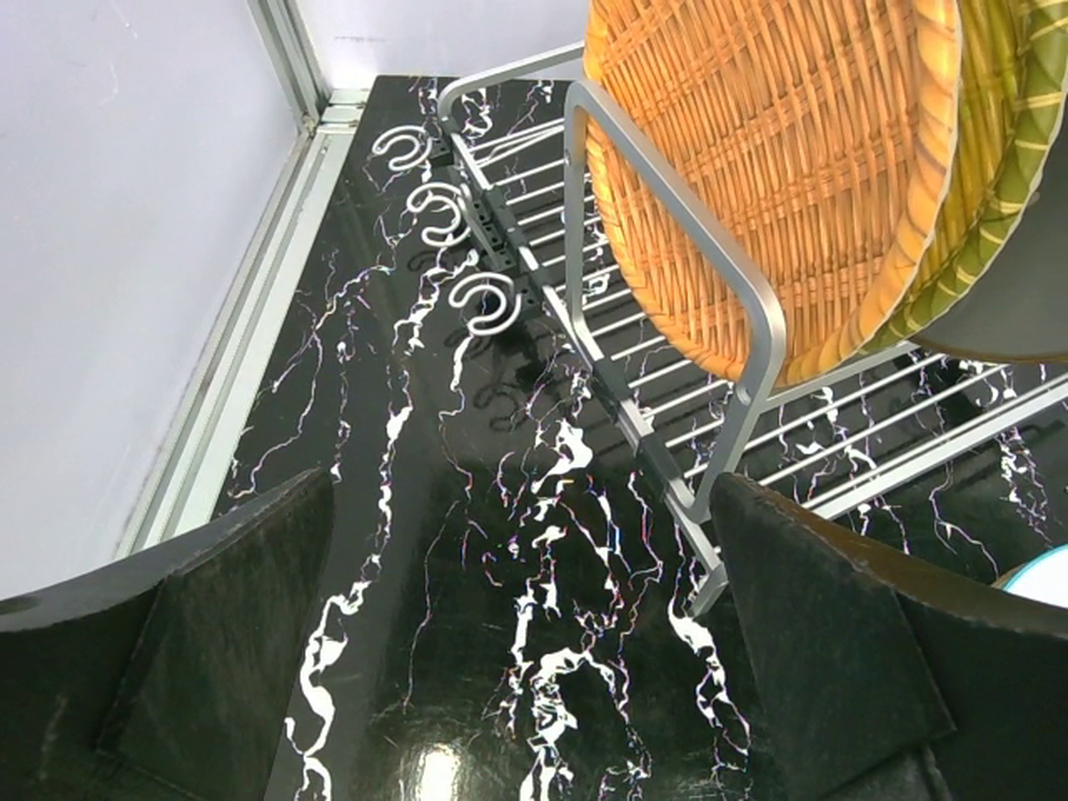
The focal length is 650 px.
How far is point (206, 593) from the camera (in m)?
0.089
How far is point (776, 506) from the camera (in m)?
0.117
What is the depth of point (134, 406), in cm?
48.0
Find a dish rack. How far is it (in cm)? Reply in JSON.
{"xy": [539, 271], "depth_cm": 44.0}
